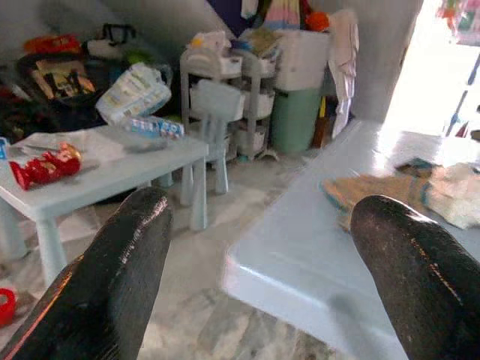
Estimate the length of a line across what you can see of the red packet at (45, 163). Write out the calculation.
Physical size ≈ 8.9 cm
Endpoints: (42, 154), (52, 182)
Size in pixels = √((52 − 42)² + (182 − 154)²) = 30 px
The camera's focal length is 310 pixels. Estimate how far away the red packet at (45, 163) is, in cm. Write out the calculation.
Depth = focal length × physical size / size in pixels = 310 × 8.9 / 30 = 92.0 cm
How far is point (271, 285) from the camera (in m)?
0.267
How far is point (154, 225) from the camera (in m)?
0.081
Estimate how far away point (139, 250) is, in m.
0.070
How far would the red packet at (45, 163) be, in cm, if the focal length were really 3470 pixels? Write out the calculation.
Depth = focal length × physical size / size in pixels = 3470 × 8.9 / 30 = 1029.4 cm
